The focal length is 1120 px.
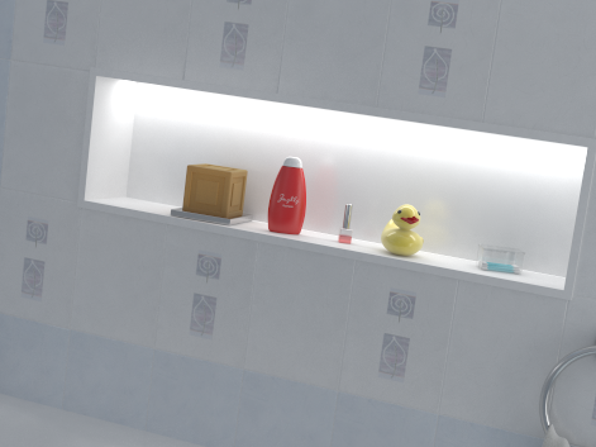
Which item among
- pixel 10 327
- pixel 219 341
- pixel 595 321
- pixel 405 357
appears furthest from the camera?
pixel 10 327

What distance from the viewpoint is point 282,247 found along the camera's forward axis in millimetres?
2706

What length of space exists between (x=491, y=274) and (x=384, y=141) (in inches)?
18.4

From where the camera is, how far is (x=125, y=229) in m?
2.88

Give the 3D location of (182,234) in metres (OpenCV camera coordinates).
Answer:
(-0.28, 0.03, 2.81)

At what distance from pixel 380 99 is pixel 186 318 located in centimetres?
74

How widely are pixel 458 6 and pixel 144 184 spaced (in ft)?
3.37

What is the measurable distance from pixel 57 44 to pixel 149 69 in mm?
274

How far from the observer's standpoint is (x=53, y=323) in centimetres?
298

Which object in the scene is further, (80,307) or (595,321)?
(80,307)

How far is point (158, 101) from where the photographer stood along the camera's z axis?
303cm

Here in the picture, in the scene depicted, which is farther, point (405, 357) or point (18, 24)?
point (18, 24)

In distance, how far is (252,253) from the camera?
2.74 m

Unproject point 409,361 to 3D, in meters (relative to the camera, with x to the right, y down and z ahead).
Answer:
(0.26, 0.32, 2.60)

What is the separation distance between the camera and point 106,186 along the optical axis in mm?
3000

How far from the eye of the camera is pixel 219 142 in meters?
2.97

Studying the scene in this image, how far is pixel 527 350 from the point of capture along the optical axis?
97.8 inches

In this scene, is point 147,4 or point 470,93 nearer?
point 470,93

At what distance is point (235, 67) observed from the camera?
2727 mm

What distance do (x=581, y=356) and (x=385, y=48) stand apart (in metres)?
0.82

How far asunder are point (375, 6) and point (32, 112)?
0.97 meters

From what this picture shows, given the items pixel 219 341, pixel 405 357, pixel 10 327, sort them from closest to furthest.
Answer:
1. pixel 405 357
2. pixel 219 341
3. pixel 10 327

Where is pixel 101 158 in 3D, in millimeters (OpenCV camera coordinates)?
(-506, -166, 2956)
